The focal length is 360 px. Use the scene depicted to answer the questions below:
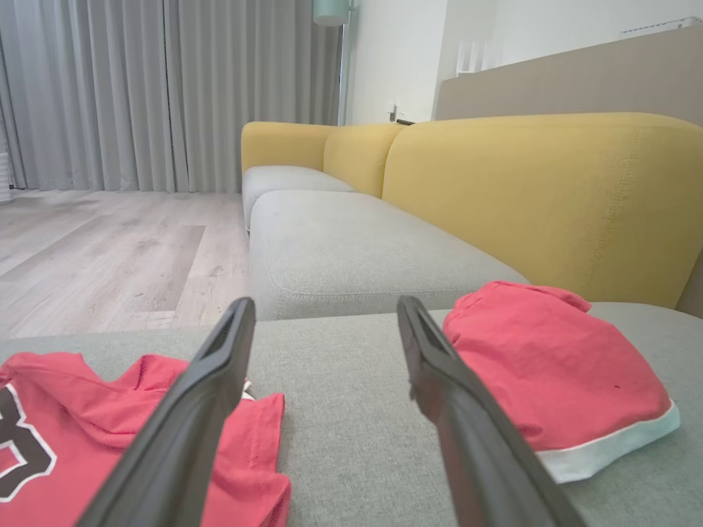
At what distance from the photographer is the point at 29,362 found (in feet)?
0.682

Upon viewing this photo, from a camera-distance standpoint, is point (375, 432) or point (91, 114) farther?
point (91, 114)

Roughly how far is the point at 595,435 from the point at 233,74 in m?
3.643

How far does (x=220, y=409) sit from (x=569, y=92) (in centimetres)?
137.6

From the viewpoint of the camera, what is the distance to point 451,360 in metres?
0.083

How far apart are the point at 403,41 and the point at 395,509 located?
8.078 ft

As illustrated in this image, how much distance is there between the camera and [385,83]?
242.2 centimetres

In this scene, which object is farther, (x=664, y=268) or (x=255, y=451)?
(x=664, y=268)

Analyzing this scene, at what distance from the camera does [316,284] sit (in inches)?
24.46

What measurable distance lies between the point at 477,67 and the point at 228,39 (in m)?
2.312

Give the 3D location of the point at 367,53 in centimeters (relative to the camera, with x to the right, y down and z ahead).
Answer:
(11.6, -158.2, 275.1)

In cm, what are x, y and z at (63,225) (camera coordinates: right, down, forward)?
(-168.6, -22.5, 195.5)

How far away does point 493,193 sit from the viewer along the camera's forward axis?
3.187 ft

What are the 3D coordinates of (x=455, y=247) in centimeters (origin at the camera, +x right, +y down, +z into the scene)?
(23.9, -3.6, 85.1)

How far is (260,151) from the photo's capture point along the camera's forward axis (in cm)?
270.4

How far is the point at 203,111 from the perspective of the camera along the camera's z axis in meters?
3.175

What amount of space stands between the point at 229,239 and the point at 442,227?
1253mm

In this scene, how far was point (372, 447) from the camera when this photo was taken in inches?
9.49

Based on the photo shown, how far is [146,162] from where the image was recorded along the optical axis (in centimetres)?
315.4

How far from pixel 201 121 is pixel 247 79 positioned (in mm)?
564

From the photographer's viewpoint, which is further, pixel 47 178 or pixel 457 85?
pixel 47 178

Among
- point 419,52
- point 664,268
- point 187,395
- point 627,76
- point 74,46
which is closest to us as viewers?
point 187,395

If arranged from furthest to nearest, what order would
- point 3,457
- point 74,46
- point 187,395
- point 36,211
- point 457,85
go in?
1. point 74,46
2. point 36,211
3. point 457,85
4. point 3,457
5. point 187,395
